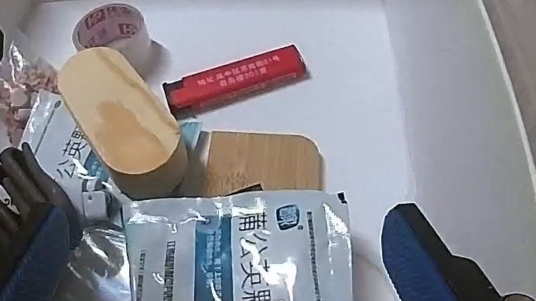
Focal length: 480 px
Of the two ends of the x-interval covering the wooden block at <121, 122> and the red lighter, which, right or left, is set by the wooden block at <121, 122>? Left.
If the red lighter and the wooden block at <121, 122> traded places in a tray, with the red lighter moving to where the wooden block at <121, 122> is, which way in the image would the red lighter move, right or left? Left.
